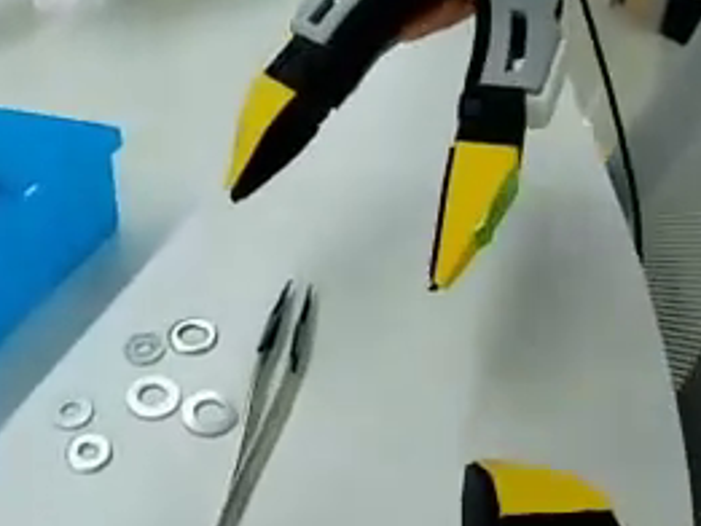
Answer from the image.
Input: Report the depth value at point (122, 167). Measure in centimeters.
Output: 31.7 cm
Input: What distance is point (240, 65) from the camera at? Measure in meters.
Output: 0.476 m
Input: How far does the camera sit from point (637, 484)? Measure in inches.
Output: 7.0 in
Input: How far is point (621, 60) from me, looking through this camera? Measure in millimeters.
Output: 3465 mm
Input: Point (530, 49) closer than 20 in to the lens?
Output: yep
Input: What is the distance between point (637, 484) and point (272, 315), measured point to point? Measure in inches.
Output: 6.4 in
